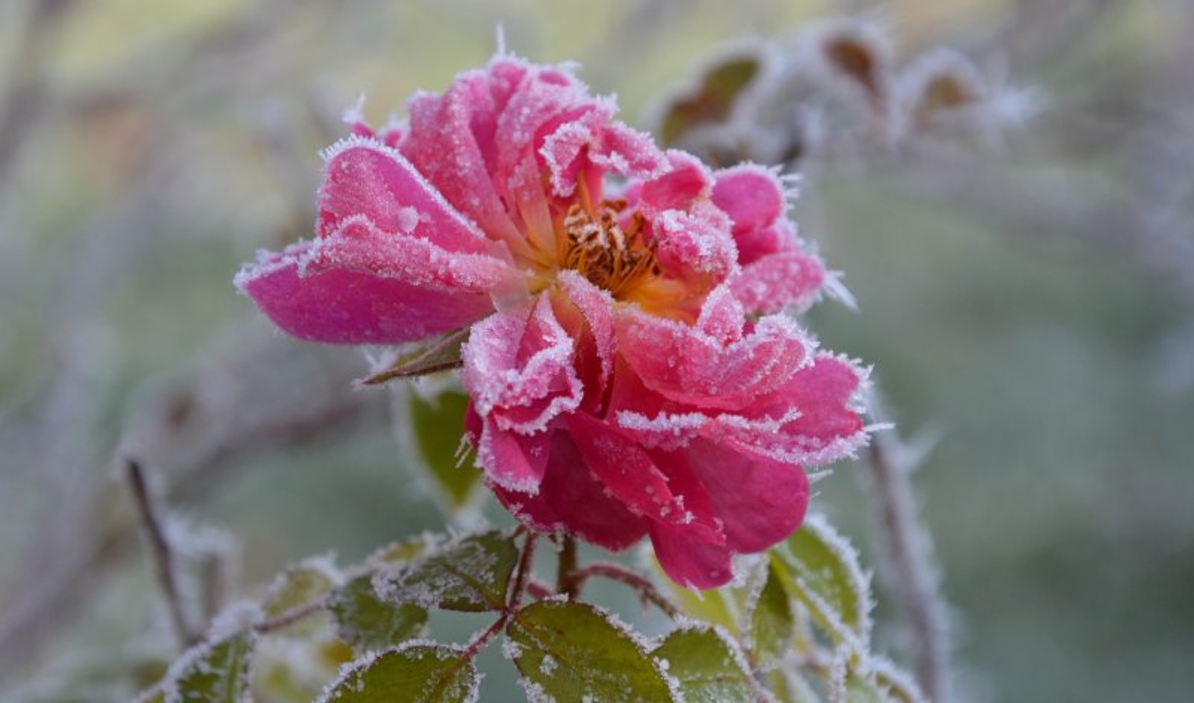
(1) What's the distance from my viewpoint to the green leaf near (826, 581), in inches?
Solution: approx. 8.4 in
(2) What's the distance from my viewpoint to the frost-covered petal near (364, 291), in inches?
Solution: approx. 7.3 in
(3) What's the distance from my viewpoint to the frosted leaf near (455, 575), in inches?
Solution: approx. 7.6 in
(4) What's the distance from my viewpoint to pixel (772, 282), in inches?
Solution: approx. 7.7 in
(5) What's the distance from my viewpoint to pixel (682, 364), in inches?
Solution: approx. 7.1 in
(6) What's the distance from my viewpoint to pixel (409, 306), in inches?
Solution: approx. 7.4 in
